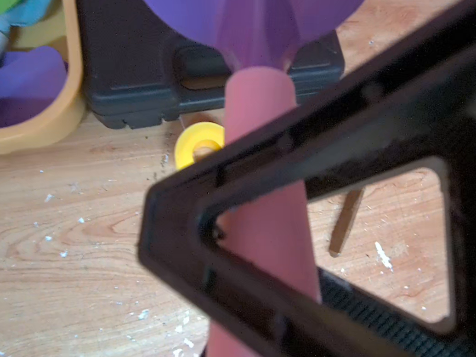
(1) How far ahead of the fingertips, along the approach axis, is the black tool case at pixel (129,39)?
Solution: 200 millimeters
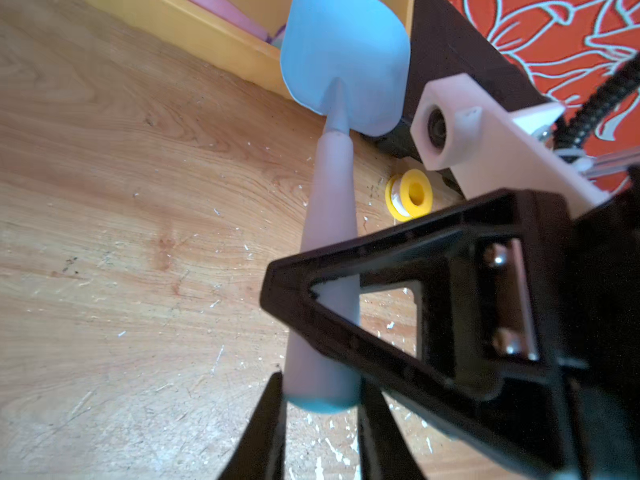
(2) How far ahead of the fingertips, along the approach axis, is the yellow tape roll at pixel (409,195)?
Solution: 264 millimeters
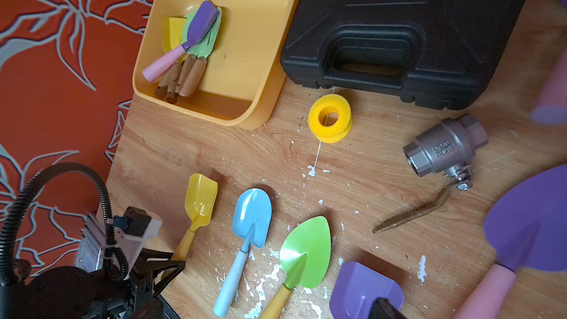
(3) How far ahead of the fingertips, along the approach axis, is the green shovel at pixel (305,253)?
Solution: 183 millimeters
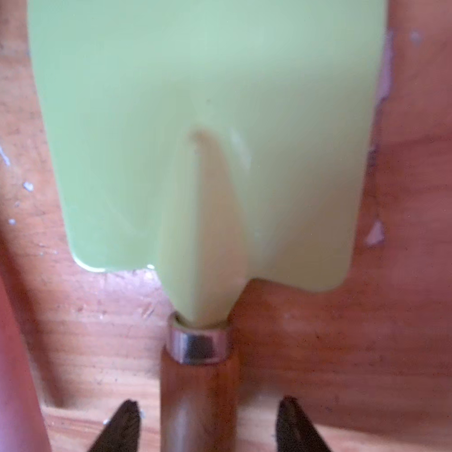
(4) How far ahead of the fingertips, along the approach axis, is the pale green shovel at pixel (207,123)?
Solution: 14 millimeters
